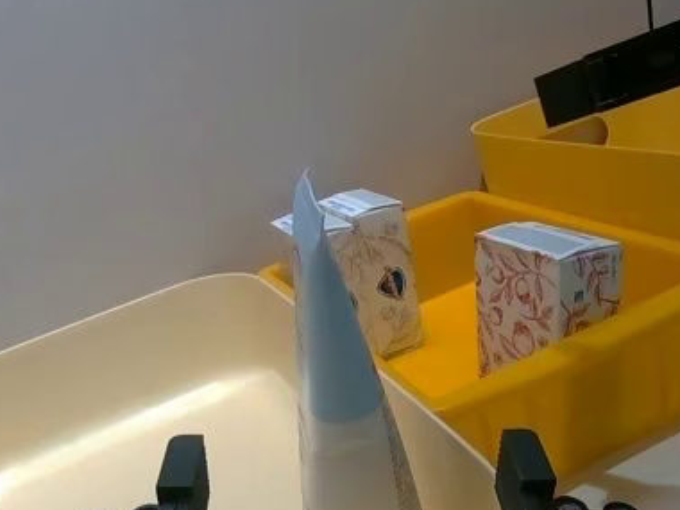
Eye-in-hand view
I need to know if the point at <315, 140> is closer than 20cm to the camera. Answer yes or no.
no
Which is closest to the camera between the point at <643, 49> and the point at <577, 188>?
The point at <643, 49> is in front.
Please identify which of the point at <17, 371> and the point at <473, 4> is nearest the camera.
Closer: the point at <17, 371>
